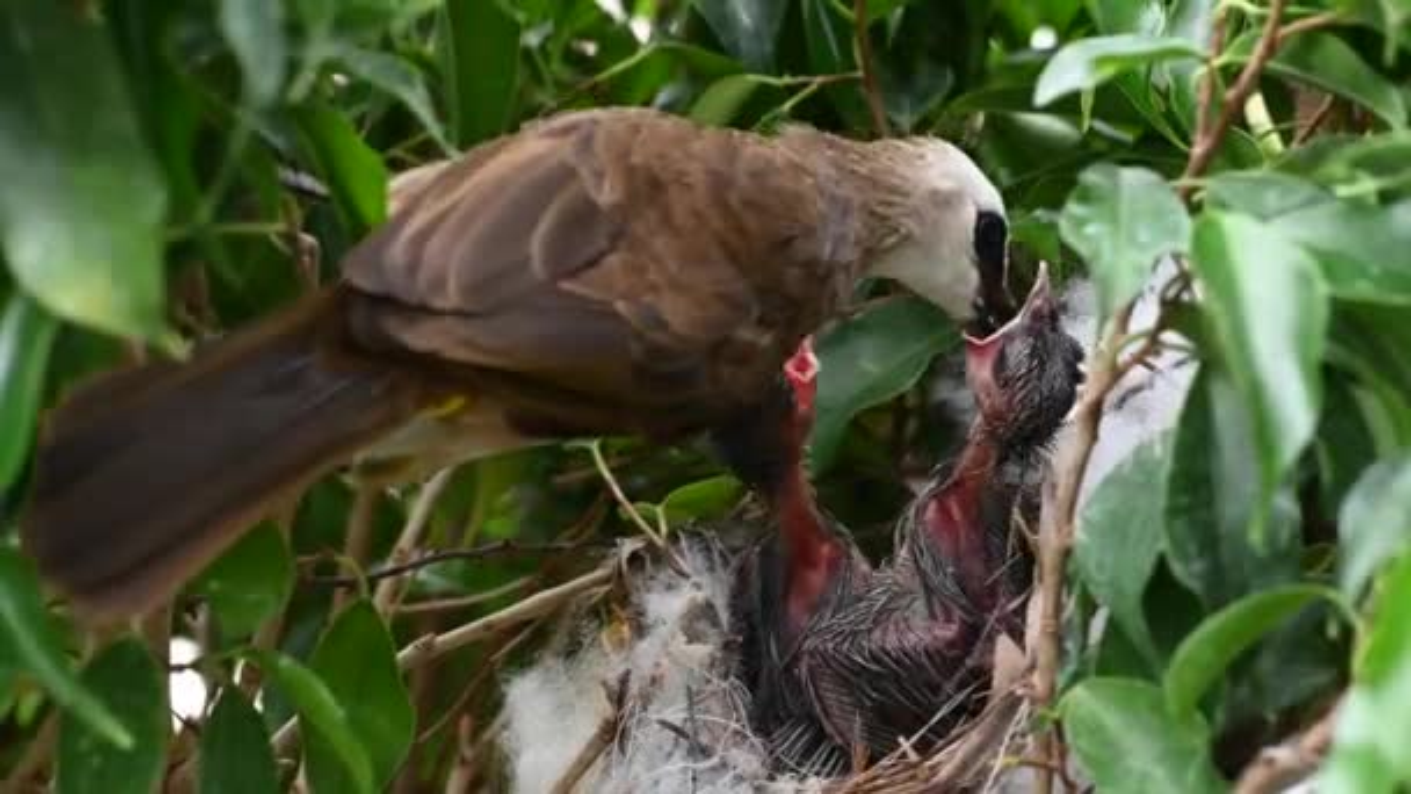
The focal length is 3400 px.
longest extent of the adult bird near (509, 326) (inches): 8
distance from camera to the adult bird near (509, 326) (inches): 25
